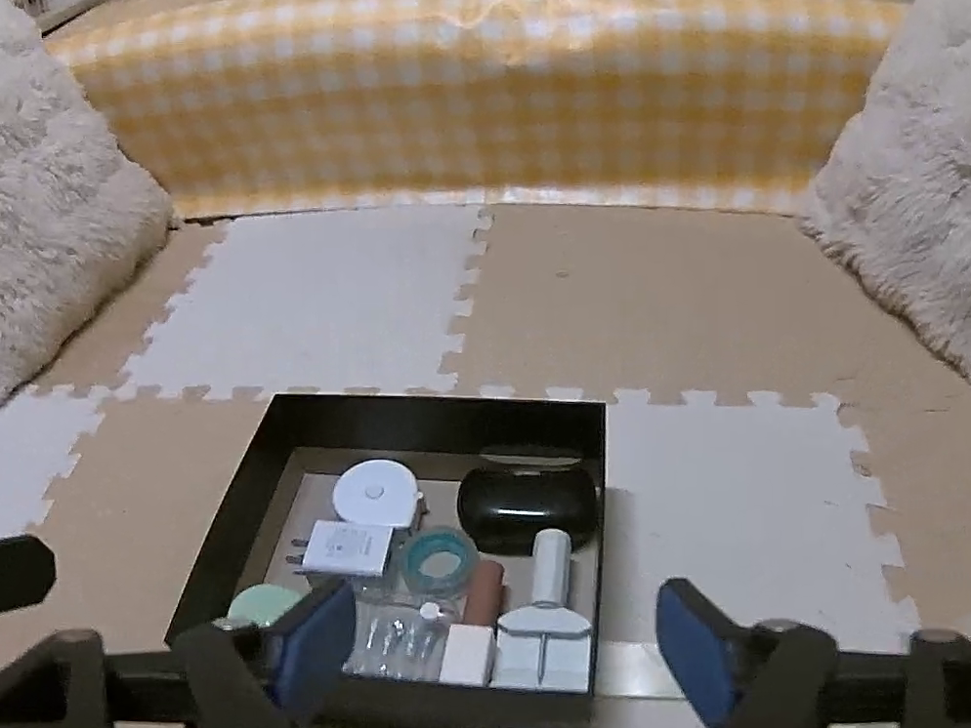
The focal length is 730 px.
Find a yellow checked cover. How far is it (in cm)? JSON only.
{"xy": [497, 58], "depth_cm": 59.1}
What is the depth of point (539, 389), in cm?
51.6
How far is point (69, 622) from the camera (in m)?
0.382
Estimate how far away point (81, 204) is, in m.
0.585
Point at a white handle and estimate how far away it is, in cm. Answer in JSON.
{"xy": [546, 628], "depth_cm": 34.8}
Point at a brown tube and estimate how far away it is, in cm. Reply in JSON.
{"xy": [487, 589], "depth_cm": 36.7}
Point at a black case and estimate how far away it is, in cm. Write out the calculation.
Position in the image: (527, 506)
Endpoints: (456, 510), (600, 511)
Span in pixels = √((600 − 456)² + (511 − 510)²) = 144 px
Actual span ≈ 8.0 cm
Distance = focal length × actual span ÷ span in pixels = 730 × 8.0 ÷ 144 = 40.6 cm
